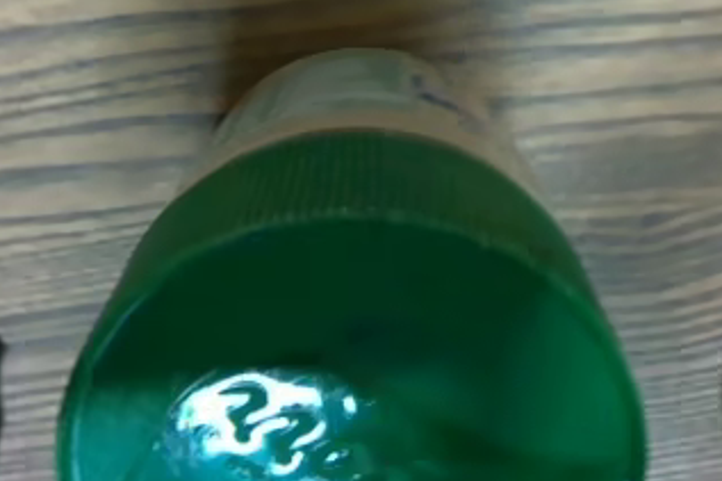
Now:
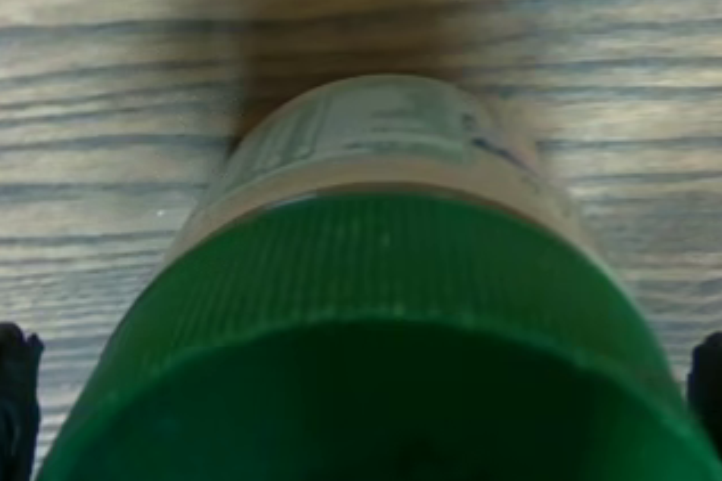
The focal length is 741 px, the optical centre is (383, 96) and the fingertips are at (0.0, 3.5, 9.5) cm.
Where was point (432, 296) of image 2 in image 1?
[371, 201]
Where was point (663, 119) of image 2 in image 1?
[600, 73]
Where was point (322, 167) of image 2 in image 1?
[288, 121]
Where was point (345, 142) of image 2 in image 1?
[309, 102]
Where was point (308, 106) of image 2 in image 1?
[282, 78]
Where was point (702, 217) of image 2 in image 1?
[640, 158]
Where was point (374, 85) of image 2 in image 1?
[339, 57]
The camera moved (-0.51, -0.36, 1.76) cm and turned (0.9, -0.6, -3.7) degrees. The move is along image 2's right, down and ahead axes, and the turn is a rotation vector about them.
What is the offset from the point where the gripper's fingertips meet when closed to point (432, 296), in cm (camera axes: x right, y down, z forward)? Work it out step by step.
Same point in image 1: (371, 201)
Lens distortion: small
With the camera's turn undone = (371, 201) rotated by (-0.9, 0.6, 3.7) degrees = (372, 212)
Shift in y = 212 - 296 = -84 px
Pixels from centre = 212 - 96 = 116 px
Depth = (focal length * move down - pixels from centre * move ahead) / shift = (741 * (-0.36) - 116 * 1.76) / (-84) = (-266.76 - 204.16) / (-84) = -470.92 / (-84) = 5.6 cm
Right of the camera = (x - centre x) * depth / focal length = (432 - 383) * 5.6 / 741 = 0.4 cm
Down from the camera = (y - centre y) * depth / focal length = (296 - 96) * 5.6 / 741 = 1.5 cm
Offset = (right, down, depth) - fingertips = (0.4, 1.5, 5.6) - (0.0, 3.5, 9.5) = (0.4, -2.0, -3.9) cm
Between the fingers? no
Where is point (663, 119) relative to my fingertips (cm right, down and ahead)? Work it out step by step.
Same point in image 1: (600, 73)
Lens distortion: small
With the camera's turn undone = (600, 73) rotated by (-0.9, 0.6, 3.7) degrees = (609, 99)
Shift in x = 609 - 663 = -54 px
Pixels from centre = 609 - 383 = 226 px
Depth = (focal length * move right - pixels from centre * move ahead) / shift = (741 * (-0.51) - 226 * 1.76) / (-54) = (-377.91 - 397.76) / (-54) = -775.67 / (-54) = 14.4 cm
Right of the camera = (x - centre x) * depth / focal length = (663 - 383) * 14.4 / 741 = 5.4 cm
Down from the camera = (y - centre y) * depth / focal length = (119 - 96) * 14.4 / 741 = 0.4 cm
Offset = (right, down, depth) - fingertips = (5.4, 0.4, 14.4) - (0.0, 3.5, 9.5) = (5.4, -3.1, 4.9) cm
Between the fingers? no
